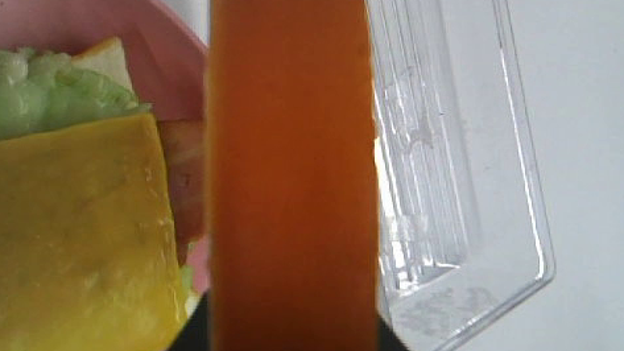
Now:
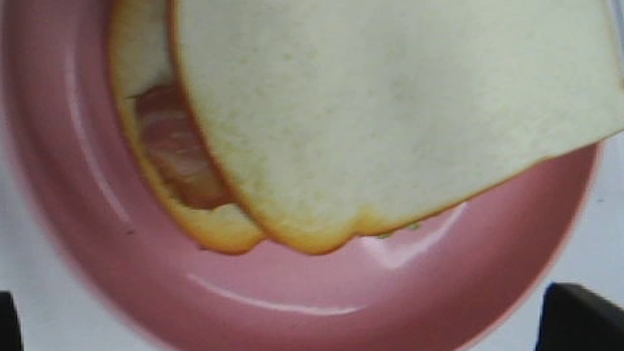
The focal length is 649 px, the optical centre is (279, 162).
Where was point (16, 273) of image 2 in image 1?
out of view
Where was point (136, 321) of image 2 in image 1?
out of view
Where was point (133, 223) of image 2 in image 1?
out of view
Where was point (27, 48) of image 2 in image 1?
out of view
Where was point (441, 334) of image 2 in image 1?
out of view
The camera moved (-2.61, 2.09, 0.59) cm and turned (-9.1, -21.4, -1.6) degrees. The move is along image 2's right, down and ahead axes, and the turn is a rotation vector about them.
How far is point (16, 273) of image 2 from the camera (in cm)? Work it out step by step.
Same point in image 1: out of view, so can't triangulate
Depth ≈ 22.0 cm
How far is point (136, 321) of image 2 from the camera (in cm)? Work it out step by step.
Same point in image 1: out of view, so can't triangulate
Depth ≈ 20.4 cm
